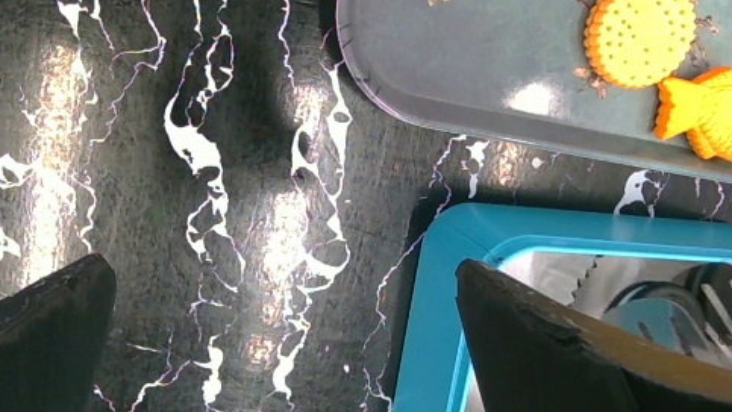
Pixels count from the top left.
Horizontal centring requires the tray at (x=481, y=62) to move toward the left.
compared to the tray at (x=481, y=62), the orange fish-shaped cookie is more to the right in this shot.
